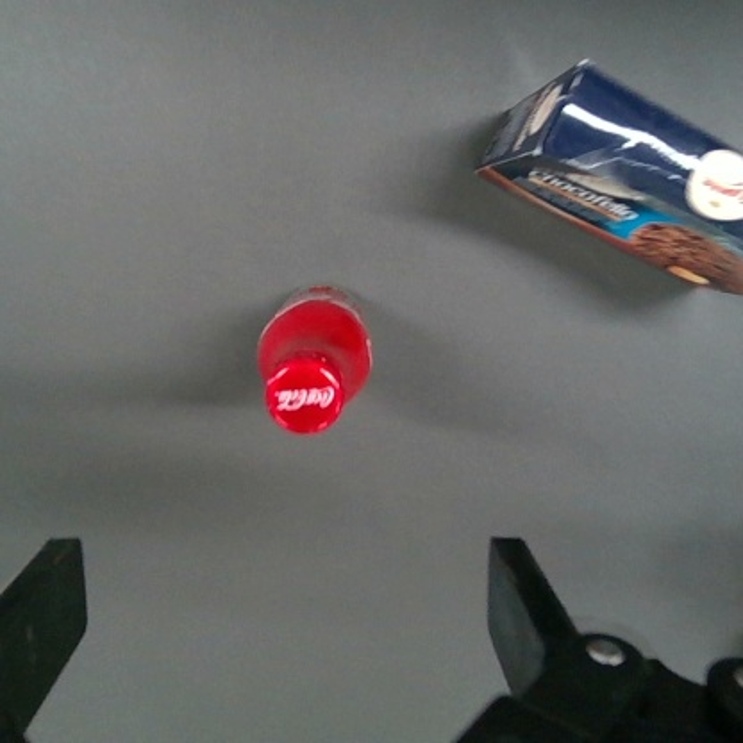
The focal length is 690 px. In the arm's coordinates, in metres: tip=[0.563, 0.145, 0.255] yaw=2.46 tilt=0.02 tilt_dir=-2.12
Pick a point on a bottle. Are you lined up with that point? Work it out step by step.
Bottle: pixel (317, 359)
Where the gripper would land: (297, 438)
Offset right in the image ≈ 0.006 m
Offset up in the image ≈ 0.027 m
Image right, in the arm's axes = (cos(yaw), sin(yaw)) = (cos(2.46), sin(2.46)) = (-0.777, 0.630)
Image up, in the arm's axes = (-sin(yaw), cos(yaw)) = (-0.630, -0.777)
Move = offset right × image right + offset up × image up = 0.006 × (-0.777, 0.630) + 0.027 × (-0.630, -0.777) = (-0.022, -0.017) m
Target = tip + move = (0.563, 0.145) + (-0.022, -0.017) = (0.541, 0.128) m
Distance to move = √((-0.022)² + (-0.017)²) = 0.028 m
Lined up (within 0.02 m)? 0.028 ≥ 0.02, so no
